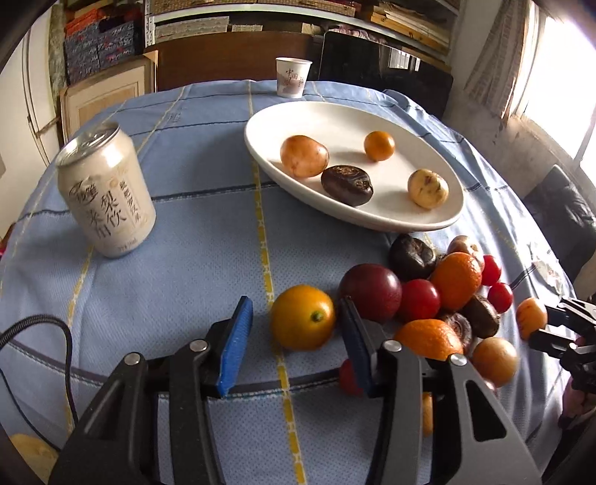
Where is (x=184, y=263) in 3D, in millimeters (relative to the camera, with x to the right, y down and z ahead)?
(-79, 13, 150)

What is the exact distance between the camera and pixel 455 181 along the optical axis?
0.721 ft

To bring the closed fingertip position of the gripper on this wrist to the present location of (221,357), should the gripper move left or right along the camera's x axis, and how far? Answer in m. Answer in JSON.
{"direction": "left", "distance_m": 0.025}

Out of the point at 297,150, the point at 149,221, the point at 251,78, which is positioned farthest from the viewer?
the point at 251,78

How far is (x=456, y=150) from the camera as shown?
37.2 cm

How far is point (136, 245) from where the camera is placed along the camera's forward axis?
0.146 m

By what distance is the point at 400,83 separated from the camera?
3.320 feet

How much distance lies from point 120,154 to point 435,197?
10.00 inches

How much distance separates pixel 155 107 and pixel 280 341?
1.572 ft

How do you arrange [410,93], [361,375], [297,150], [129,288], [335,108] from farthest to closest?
[410,93]
[335,108]
[297,150]
[129,288]
[361,375]

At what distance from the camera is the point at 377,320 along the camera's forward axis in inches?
4.73

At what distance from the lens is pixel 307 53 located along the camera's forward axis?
0.894 m

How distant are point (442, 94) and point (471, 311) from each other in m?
1.662

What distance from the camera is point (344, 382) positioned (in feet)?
0.343

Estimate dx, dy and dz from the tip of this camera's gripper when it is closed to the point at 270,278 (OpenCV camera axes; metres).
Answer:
(-0.016, -0.013, 0.022)

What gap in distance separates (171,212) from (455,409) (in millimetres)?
220

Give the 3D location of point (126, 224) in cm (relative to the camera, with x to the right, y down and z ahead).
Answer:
(-11.8, -1.5, 12.9)

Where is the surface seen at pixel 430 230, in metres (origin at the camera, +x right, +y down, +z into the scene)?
(0.104, -0.012, 0.154)

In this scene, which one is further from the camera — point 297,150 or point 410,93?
point 410,93

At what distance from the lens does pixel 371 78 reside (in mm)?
986

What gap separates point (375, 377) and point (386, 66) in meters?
1.451

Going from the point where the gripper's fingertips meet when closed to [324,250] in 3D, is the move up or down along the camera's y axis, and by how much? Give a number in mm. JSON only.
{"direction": "up", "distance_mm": 31}

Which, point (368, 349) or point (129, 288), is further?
point (129, 288)

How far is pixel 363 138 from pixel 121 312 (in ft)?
1.130

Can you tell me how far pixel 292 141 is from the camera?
0.591 ft

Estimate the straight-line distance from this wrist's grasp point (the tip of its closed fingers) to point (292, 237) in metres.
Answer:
0.061
